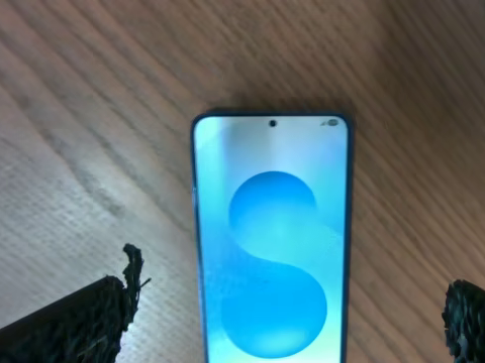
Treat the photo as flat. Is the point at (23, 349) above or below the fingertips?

Below.

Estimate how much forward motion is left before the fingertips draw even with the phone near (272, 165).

2.9 in.

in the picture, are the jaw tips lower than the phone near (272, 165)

Yes.

